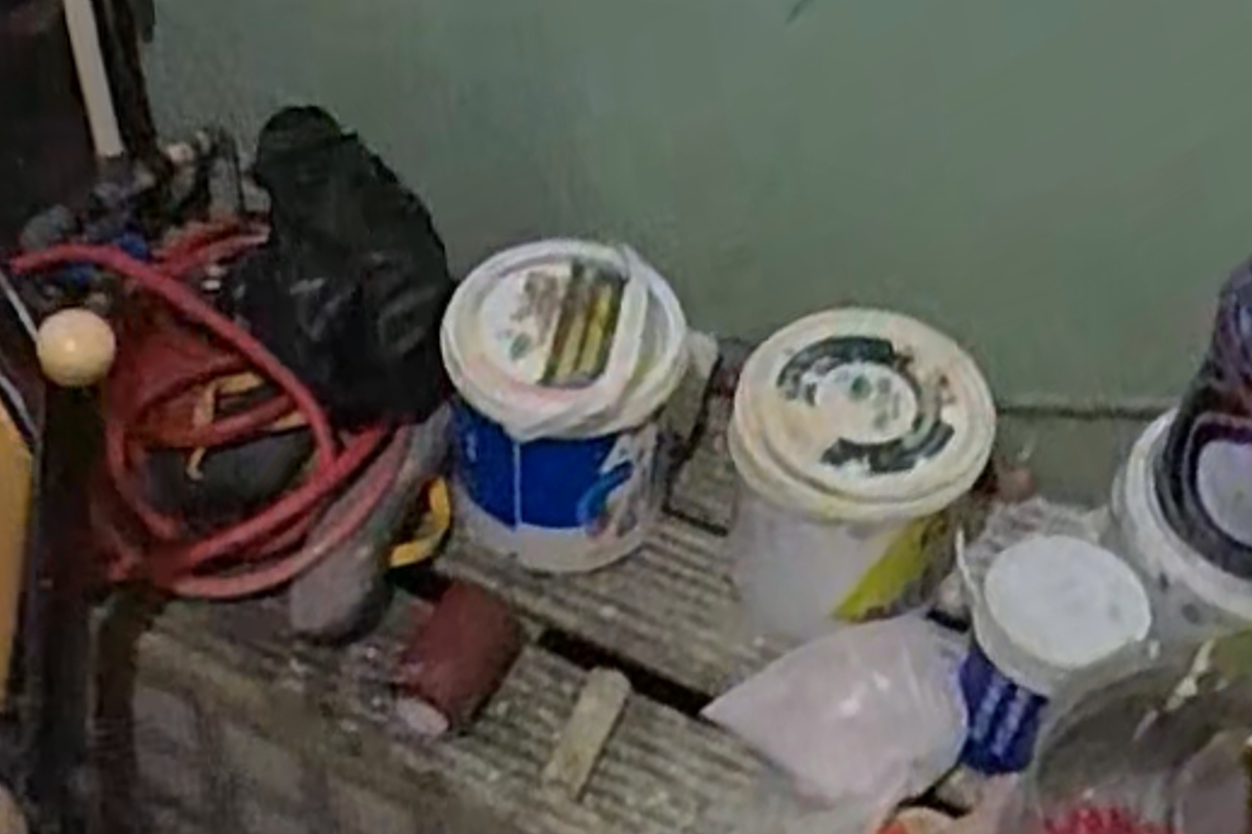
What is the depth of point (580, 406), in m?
1.034
